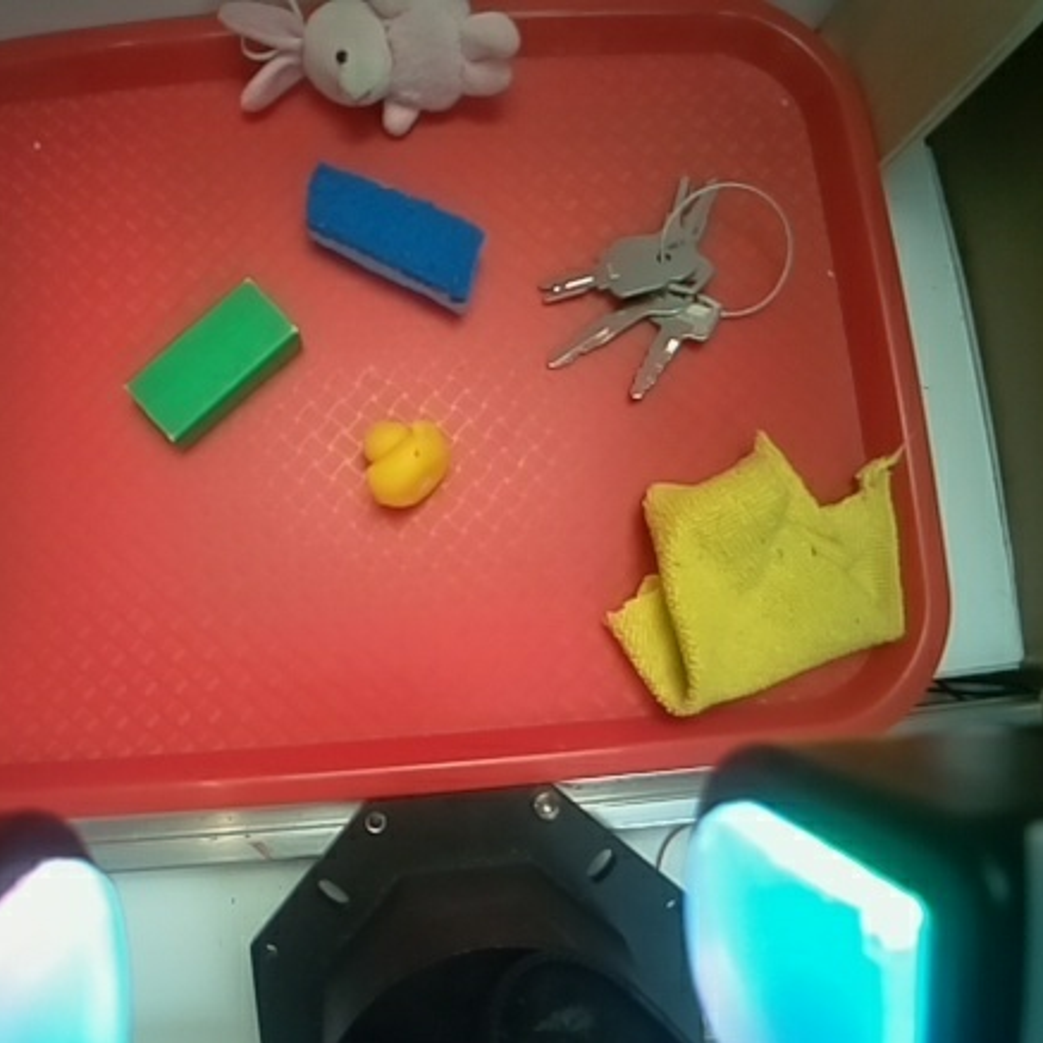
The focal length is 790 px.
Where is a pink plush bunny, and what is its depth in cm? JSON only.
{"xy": [368, 48], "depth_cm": 27.7}
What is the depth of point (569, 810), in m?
0.271
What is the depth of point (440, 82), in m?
0.287
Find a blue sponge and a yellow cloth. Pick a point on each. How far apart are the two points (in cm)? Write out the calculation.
Blue sponge: at (397, 232), depth ≈ 28.1 cm
Yellow cloth: at (767, 576), depth ≈ 27.1 cm
Offset in the image plane ≈ 17.9 cm
Depth offset = 28.1 − 27.1 = 1.0 cm
Distance = √(offset in the image plane² + depth offset²) = √(17.9² + 1.0²) = 17.9 cm
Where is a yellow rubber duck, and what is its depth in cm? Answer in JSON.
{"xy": [406, 461], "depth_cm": 26.4}
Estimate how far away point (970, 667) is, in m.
0.298
